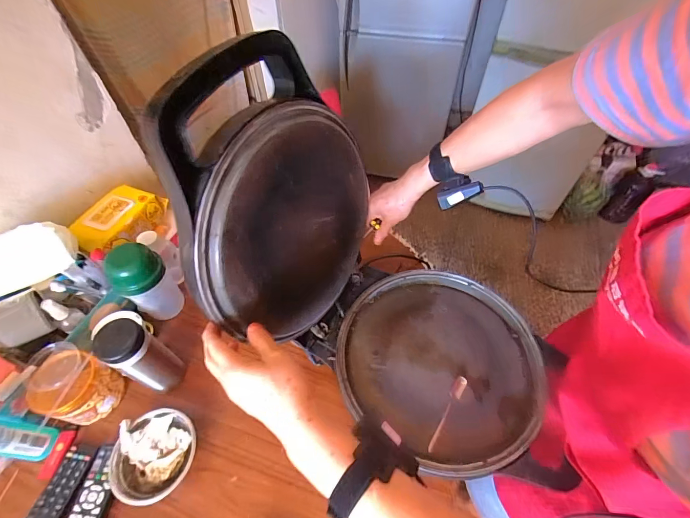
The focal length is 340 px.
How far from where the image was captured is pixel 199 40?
117.4 centimetres

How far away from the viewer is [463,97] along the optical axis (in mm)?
1952

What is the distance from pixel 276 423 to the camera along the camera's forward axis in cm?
32.2

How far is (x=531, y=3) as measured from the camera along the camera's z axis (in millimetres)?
1187

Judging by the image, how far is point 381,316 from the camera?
638 mm

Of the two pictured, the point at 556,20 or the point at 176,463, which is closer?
the point at 176,463

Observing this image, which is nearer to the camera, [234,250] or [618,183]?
[234,250]

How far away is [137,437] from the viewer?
0.527 meters

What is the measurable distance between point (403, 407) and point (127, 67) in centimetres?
116.0

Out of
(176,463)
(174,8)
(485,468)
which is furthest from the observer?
(174,8)

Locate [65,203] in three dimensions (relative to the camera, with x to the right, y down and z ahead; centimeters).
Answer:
(-58.6, -11.5, 70.6)

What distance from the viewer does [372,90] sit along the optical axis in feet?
5.479

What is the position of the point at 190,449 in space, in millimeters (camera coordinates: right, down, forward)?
(-247, 303, 537)

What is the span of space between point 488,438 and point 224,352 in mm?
403

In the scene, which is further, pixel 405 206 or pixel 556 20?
pixel 556 20

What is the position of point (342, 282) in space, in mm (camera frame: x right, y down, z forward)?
(-4, 42, 598)

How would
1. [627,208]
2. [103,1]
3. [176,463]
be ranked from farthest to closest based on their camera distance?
[627,208], [103,1], [176,463]

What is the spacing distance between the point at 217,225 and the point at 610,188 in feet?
6.201

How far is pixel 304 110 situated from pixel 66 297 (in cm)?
55.2

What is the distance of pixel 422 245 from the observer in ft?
5.513

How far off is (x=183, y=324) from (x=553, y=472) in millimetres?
656

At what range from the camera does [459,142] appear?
0.480 meters

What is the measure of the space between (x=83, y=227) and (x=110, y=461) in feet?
1.453
